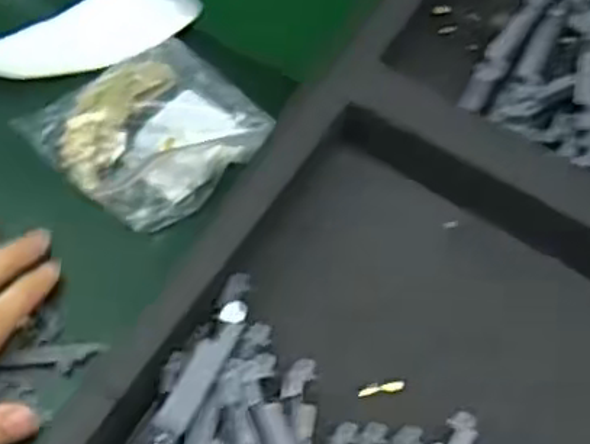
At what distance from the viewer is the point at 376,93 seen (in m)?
0.313

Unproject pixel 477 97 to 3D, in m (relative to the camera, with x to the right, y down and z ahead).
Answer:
(0.065, -0.044, 0.336)

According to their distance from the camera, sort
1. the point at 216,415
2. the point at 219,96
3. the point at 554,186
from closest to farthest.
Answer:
the point at 216,415 → the point at 554,186 → the point at 219,96

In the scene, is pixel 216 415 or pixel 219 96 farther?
pixel 219 96

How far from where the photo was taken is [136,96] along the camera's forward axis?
490 mm

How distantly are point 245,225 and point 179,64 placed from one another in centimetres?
25.3

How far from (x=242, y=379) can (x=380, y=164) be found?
101 millimetres

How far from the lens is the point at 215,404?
0.859 feet

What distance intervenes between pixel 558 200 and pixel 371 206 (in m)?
0.060

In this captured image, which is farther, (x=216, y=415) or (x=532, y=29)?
(x=532, y=29)

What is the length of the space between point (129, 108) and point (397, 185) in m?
0.208

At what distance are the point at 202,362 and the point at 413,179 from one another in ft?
0.348

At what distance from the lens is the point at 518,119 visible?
12.84 inches

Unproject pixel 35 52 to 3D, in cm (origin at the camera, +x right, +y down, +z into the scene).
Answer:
(-14.9, -9.7, 51.1)

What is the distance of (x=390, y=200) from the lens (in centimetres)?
32.2

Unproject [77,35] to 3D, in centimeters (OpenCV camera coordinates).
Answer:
(-12.6, -10.8, 51.8)

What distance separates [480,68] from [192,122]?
0.672 feet

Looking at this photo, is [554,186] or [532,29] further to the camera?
[532,29]

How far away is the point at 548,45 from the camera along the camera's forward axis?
34.5 cm

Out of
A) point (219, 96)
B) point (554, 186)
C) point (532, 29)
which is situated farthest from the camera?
point (219, 96)

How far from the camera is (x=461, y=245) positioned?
320 mm

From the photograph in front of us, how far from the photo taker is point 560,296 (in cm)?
31.7

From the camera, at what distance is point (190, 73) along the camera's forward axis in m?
0.518
